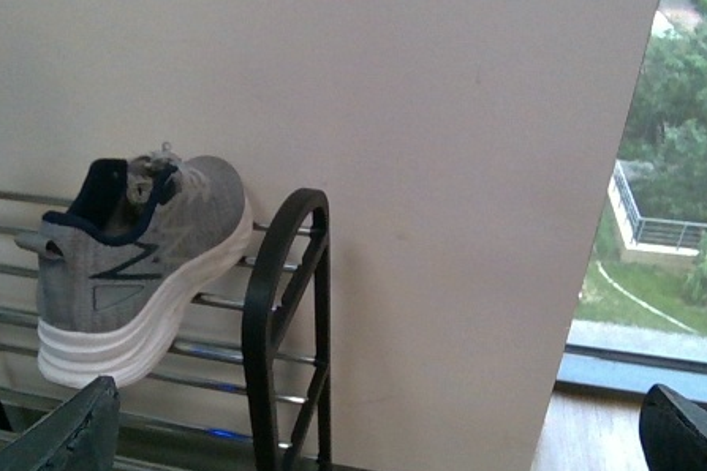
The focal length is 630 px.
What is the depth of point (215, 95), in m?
0.540
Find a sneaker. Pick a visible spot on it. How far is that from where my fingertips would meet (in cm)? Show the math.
Where the fingertips would meet: pixel (378, 400), depth: about 10.0 cm
Sneaker: pixel (155, 226), depth: about 42.4 cm
Ahead = object depth - fingertip depth = 42.4 - 10.0 = 32.4 cm
Right of the fingertips: about -12.5 cm
Down from the fingertips: about -4.4 cm
Total distance = sqrt(ahead^2 + right^2 + down^2) = sqrt(32.4^2 + (-12.5)^2 + (-4.4)^2) = 35.0 cm
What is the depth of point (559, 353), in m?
0.624
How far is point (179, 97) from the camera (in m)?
0.548
